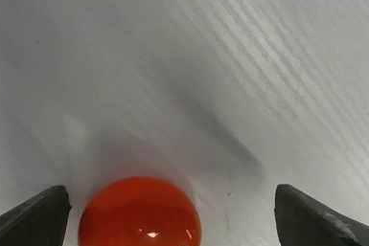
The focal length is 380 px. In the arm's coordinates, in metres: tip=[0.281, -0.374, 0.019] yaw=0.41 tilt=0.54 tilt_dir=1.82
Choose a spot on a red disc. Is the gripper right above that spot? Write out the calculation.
Red disc: pixel (139, 233)
Going straight down, the gripper lands at: (169, 192)
Gap right in the picture ≈ -0.013 m
Gap up in the picture ≈ -0.009 m
Picture right, in the arm's axes = (cos(yaw), sin(yaw)) = (cos(0.41), sin(0.41)) = (0.917, 0.399)
Picture up, in the arm's axes = (-sin(yaw), cos(yaw)) = (-0.399, 0.917)
Move = gap right * picture right + gap up * picture up = -0.013 * (0.917, 0.399) + (-0.009) * (-0.399, 0.917) = (-0.008, -0.013) m
Goal = tip + move = (0.281, -0.374) + (-0.008, -0.013) = (0.273, -0.387) m
Distance to move = sqrt((-0.008)^2 + (-0.013)^2) = 0.015 m
Lined up (within 0.02 m)? 0.015 < 0.02, so yes
